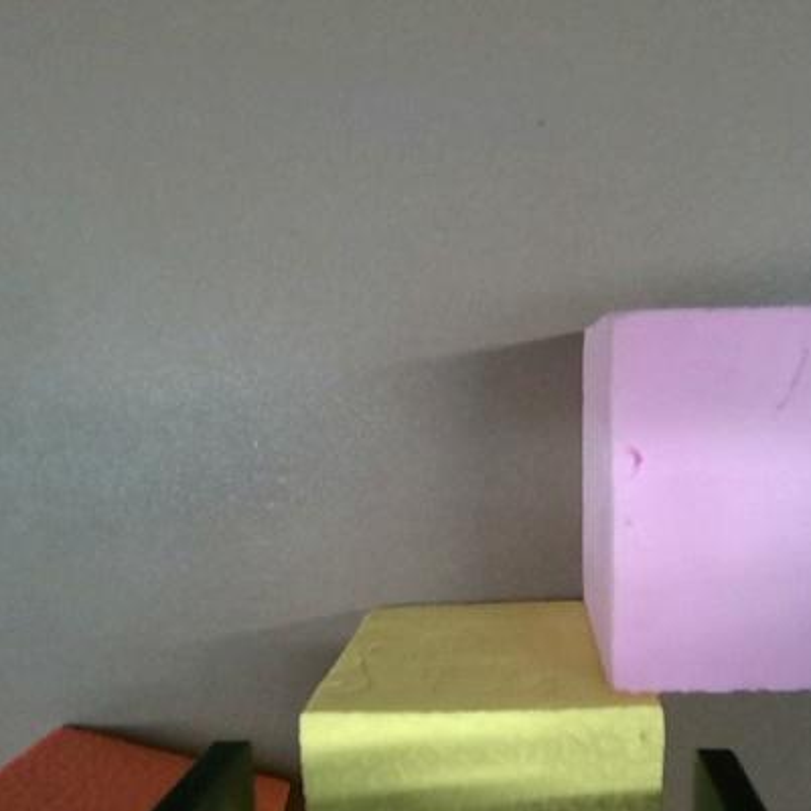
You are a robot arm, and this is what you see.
- If every pixel's x is replaced by image width minus x, does the yellow block seen at (481, 809) then sit to the right or left of the orange block seen at (69, 809)?
(A) right (B) left
- B
- If the picture were gradually cropped from its right side, which of the yellow block seen at (481, 809) or the orange block seen at (69, 809) would survive longer?
(A) the orange block (B) the yellow block
- A
